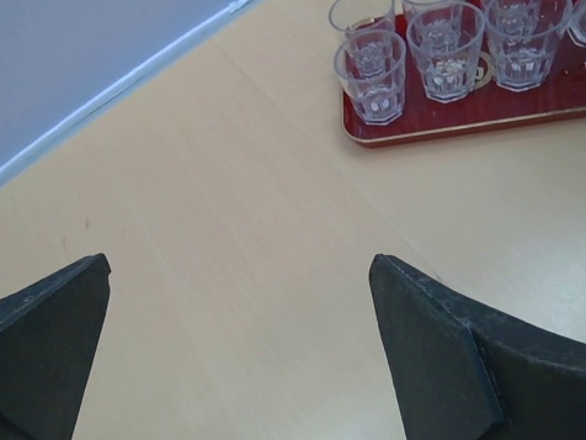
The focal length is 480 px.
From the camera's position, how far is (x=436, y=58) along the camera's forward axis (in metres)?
0.442

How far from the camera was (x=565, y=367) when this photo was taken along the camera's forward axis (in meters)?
0.063

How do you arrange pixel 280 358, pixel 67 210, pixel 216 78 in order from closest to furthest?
pixel 280 358
pixel 67 210
pixel 216 78

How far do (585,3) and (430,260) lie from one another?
27.1 centimetres

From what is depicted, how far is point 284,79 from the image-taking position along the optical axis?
55.4cm

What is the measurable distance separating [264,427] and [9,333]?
0.318 m

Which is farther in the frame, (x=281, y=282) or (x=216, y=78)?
(x=216, y=78)

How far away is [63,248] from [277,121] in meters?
0.279

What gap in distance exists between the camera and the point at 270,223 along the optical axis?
0.463m

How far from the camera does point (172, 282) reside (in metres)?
0.462

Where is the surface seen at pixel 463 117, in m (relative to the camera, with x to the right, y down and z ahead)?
(0.157, -0.094, 0.454)

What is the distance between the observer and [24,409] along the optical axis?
9.5 centimetres

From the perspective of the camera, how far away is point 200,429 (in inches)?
15.19

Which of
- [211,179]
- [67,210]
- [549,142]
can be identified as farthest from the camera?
[67,210]

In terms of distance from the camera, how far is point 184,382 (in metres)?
0.409

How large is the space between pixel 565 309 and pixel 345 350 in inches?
6.31

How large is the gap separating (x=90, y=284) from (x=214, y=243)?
33.9 cm

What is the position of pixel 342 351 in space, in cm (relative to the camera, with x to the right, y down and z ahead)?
(3.9, 10.4, 38.5)

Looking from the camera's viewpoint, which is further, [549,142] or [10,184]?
[10,184]

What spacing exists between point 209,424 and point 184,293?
12.1 cm

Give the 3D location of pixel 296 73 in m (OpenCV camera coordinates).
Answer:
(0.003, -0.169, 0.553)

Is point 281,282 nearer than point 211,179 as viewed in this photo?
Yes

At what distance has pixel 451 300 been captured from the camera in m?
0.105
